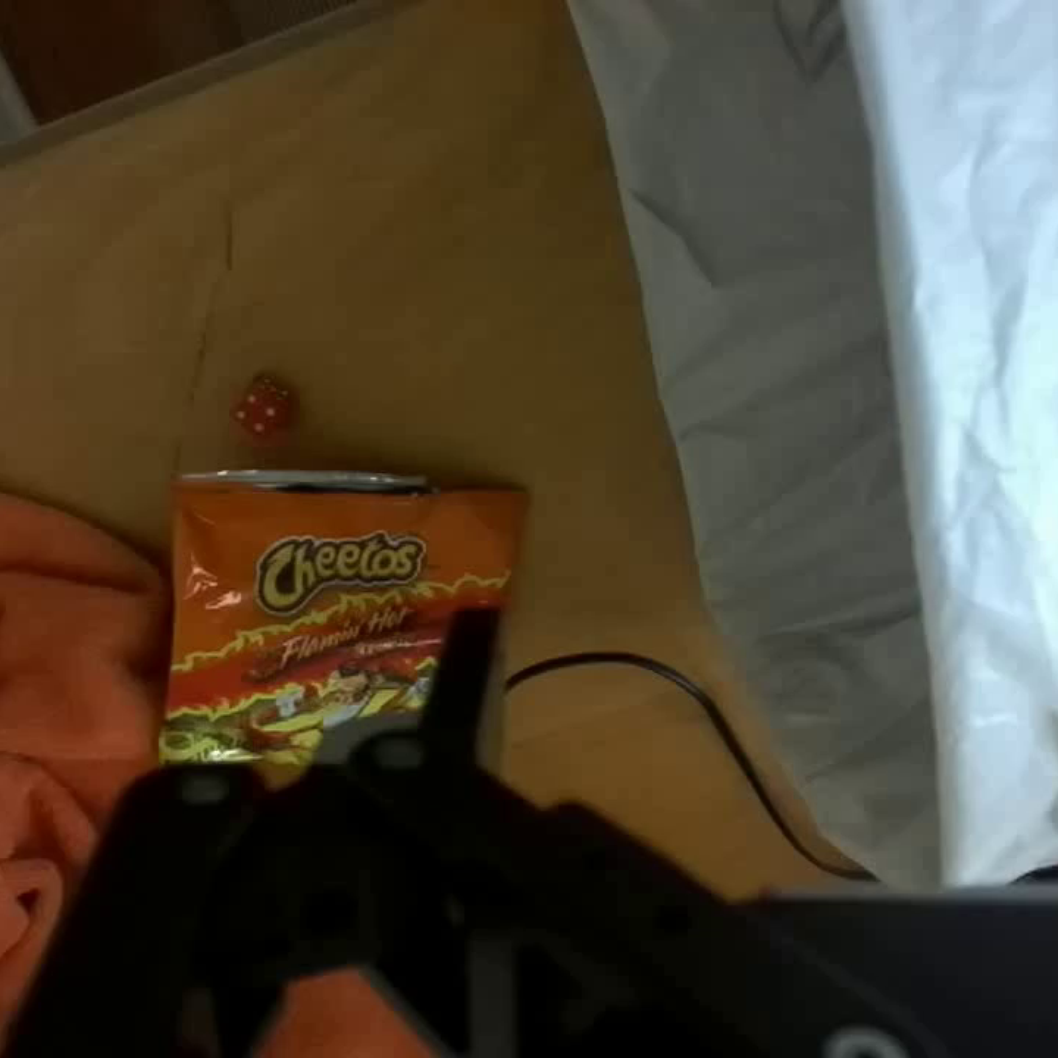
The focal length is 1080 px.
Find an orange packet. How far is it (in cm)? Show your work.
Position in the image: (338, 610)
Opposite edges: (340, 720), (351, 473)
Apparent size = √((351 - 340)² + (720 - 473)²) = 247 px
Real size ≈ 9.0 cm
Distance = focal length · real size / apparent size = 1080 · 9.0 / 247 = 39.4 cm
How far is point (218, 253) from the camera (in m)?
0.361
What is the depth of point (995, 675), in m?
0.203
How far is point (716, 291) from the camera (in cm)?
35.3
